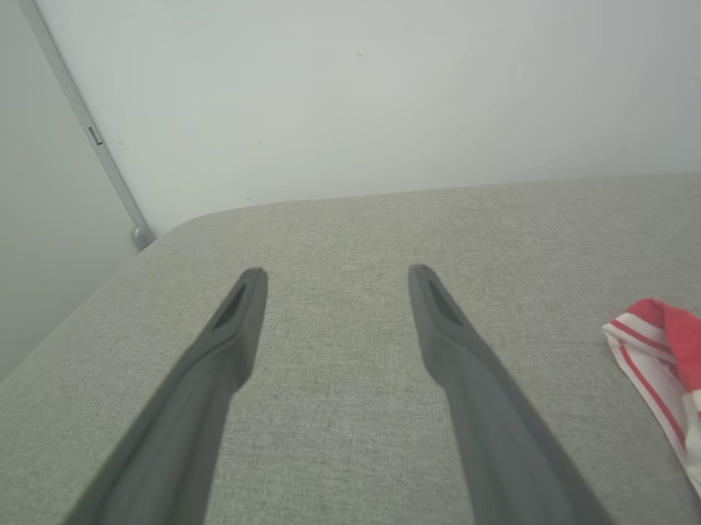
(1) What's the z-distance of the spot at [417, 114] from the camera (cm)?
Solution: I'd say 59.9 cm.
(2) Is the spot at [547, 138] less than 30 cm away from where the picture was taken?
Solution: No
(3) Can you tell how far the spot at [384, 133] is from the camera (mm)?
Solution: Roughly 627 mm from the viewpoint.
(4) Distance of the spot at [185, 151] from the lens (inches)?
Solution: Depth: 28.5 in.
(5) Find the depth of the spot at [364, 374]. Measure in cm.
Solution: 23.6 cm or so.
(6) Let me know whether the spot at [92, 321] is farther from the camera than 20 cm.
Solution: Yes
